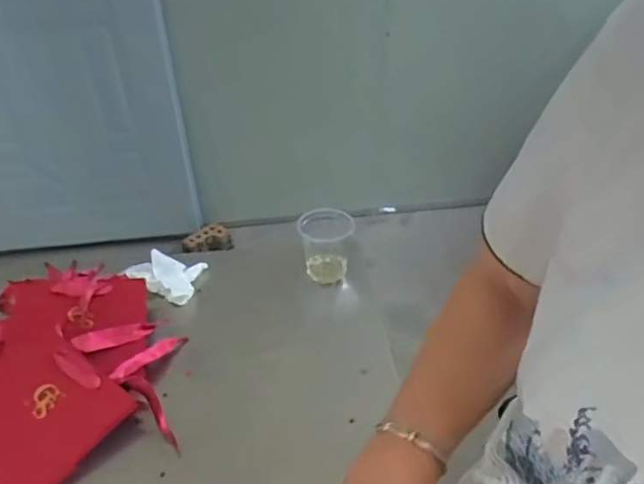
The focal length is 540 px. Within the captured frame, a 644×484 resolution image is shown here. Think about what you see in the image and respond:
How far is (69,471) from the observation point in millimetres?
489

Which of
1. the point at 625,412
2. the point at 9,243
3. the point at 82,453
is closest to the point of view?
the point at 625,412

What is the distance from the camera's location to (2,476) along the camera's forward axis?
476 millimetres

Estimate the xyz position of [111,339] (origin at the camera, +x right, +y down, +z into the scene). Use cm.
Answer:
(-22.7, 10.6, 58.1)

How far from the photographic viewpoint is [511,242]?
336mm

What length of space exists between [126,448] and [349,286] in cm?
32.4

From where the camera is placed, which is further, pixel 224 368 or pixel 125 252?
pixel 125 252

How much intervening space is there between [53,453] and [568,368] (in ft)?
1.50

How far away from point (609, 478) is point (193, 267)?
58.2 centimetres

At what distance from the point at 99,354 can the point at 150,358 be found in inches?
2.09

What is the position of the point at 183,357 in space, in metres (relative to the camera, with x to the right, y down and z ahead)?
(-0.155, 0.130, 0.606)

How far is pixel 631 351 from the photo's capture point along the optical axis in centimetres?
20.1

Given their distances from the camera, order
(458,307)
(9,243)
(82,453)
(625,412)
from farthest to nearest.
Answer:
(9,243) → (82,453) → (458,307) → (625,412)

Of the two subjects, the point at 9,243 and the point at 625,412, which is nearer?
the point at 625,412

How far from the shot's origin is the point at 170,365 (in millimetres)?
595

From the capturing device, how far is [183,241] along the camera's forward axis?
6.830ft

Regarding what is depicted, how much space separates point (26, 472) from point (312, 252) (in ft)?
1.34

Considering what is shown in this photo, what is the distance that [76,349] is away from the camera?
1.828 ft

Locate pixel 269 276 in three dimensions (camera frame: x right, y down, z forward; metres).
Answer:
(-0.070, 0.047, 0.721)

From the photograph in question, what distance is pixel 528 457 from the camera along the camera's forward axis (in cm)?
24.3

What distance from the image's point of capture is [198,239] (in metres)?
2.10

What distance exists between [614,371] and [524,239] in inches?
5.38
